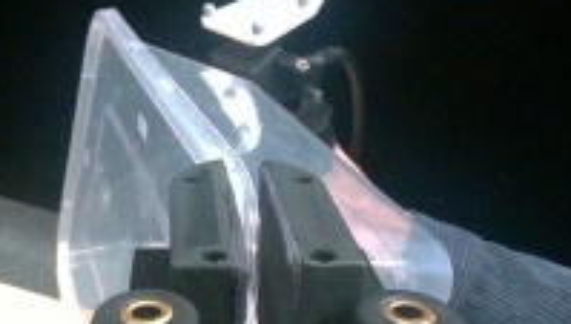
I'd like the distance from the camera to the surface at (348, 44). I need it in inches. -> 47.0
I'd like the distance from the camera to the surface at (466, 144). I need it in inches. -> 48.6
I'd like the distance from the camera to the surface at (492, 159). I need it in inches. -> 48.8
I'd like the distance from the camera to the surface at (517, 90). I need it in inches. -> 46.5
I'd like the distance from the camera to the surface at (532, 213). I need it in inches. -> 49.9
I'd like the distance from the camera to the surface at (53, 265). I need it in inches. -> 55.2
